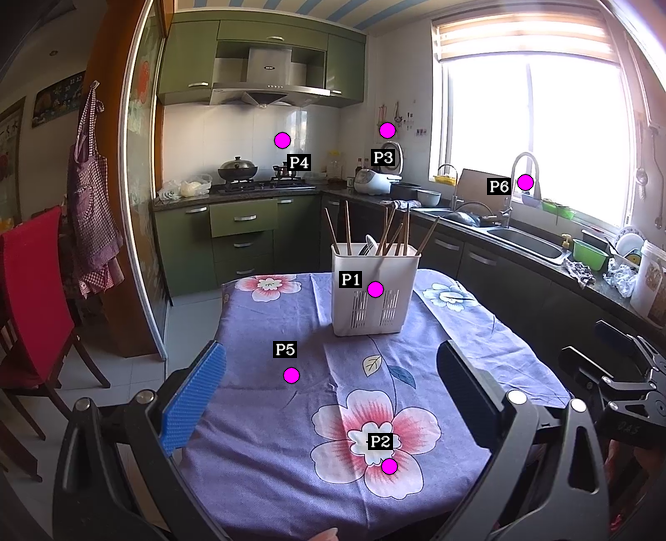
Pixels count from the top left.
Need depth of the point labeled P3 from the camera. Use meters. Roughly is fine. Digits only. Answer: 1.9
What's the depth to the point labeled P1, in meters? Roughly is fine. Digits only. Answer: 0.4
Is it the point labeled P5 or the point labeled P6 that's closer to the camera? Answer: point labeled P5
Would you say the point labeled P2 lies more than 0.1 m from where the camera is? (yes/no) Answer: yes
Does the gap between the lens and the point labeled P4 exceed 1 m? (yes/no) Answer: yes
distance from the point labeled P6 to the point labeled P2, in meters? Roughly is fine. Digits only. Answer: 1.6
